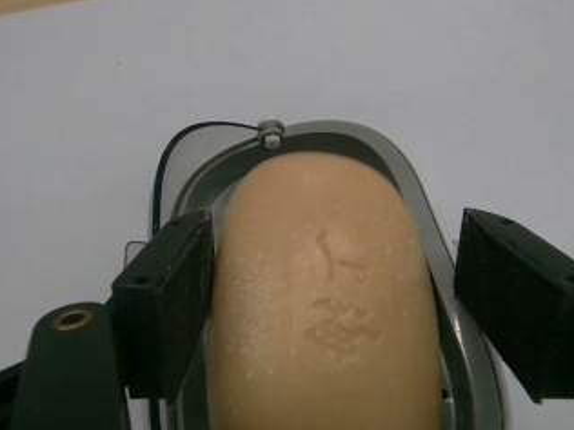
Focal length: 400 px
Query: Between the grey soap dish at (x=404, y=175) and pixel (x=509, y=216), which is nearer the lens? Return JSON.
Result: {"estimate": "grey soap dish at (x=404, y=175)"}
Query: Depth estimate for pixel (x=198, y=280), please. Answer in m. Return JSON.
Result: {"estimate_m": 0.081}
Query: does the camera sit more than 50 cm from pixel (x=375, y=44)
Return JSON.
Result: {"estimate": false}
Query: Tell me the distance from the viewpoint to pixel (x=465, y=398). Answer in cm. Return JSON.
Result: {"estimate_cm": 7.7}
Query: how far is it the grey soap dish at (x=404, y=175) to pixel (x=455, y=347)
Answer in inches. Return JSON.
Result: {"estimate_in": 2.1}
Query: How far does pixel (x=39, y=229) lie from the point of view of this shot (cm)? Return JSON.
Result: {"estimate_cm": 17.6}
